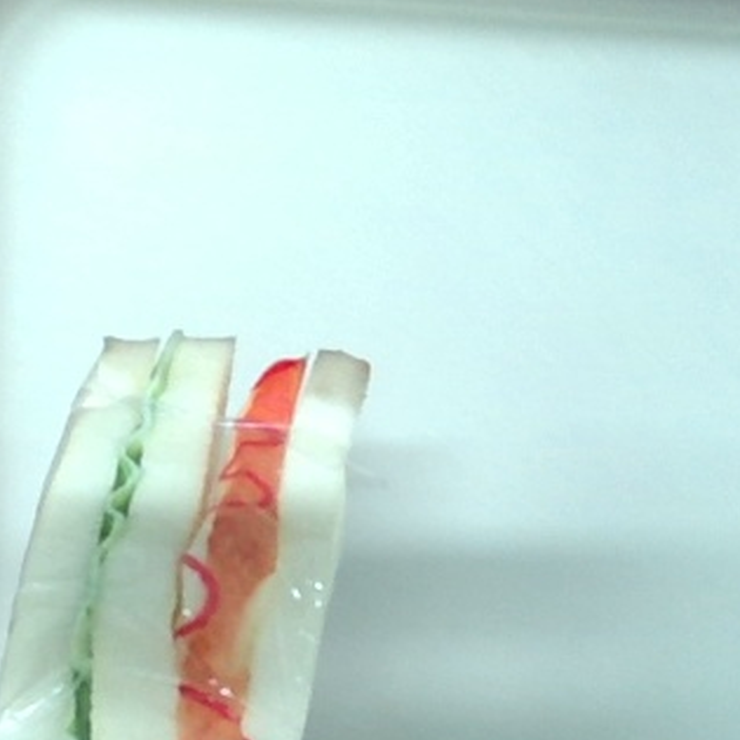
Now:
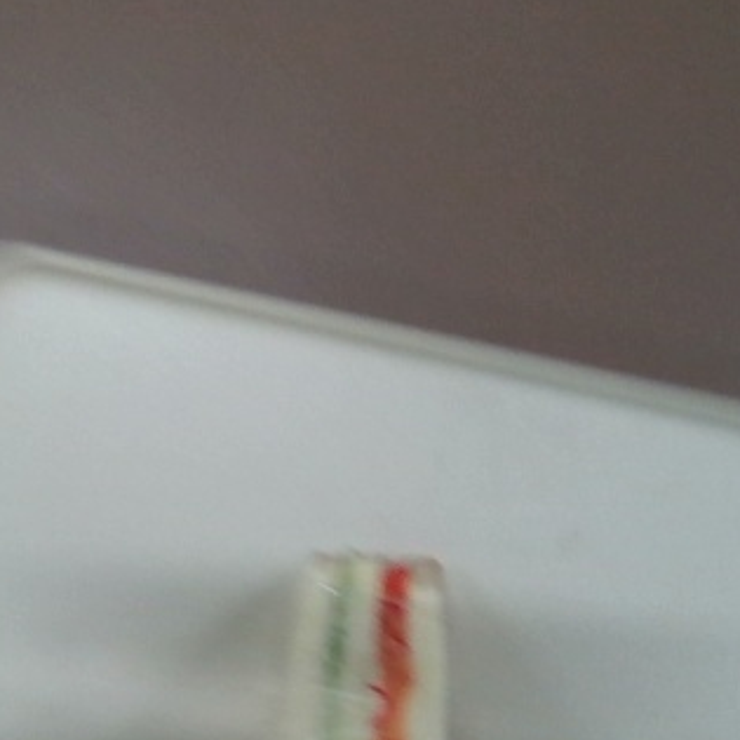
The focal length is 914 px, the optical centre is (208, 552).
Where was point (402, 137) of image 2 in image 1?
out of view
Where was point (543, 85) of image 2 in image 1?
out of view
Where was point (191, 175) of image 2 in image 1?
out of view
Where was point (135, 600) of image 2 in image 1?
hidden
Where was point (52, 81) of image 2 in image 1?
out of view
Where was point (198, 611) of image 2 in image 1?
hidden
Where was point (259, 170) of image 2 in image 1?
out of view
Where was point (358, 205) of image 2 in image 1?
out of view
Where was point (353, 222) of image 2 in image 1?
out of view
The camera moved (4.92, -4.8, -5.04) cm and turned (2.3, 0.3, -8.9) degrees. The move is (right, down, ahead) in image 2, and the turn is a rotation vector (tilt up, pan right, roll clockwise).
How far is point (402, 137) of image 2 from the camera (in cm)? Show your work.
Match in image 1: out of view, so can't triangulate
Estimated depth ≈ 31.0 cm
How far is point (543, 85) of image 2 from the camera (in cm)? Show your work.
Match in image 1: out of view, so can't triangulate
Estimated depth ≈ 30.7 cm
